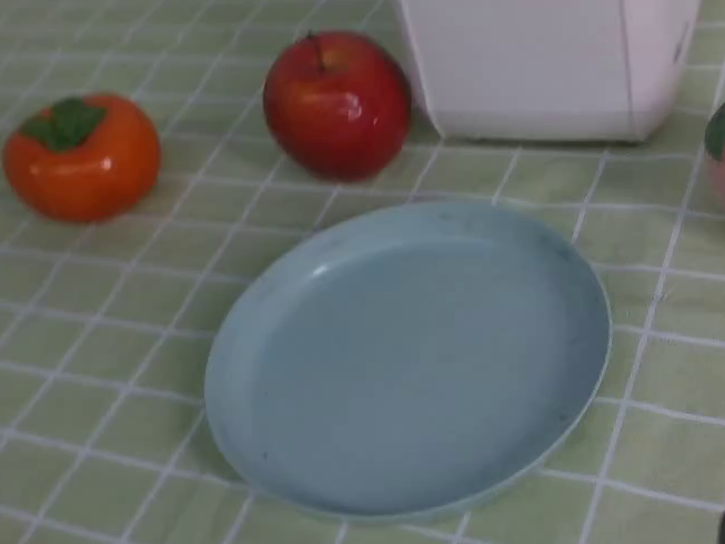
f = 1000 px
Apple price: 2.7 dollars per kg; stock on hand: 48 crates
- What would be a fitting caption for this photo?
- An empty blue plate sits on a green checked tablecloth near some fruit and a white container.
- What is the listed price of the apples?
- The apples are listed at 2.7 dollars per kg.
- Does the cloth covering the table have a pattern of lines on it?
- Yes, it does.
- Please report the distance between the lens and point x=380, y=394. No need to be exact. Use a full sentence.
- From where the picture was taken, point x=380, y=394 is about 452 mm away.
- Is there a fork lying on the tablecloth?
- No, there's no fork.
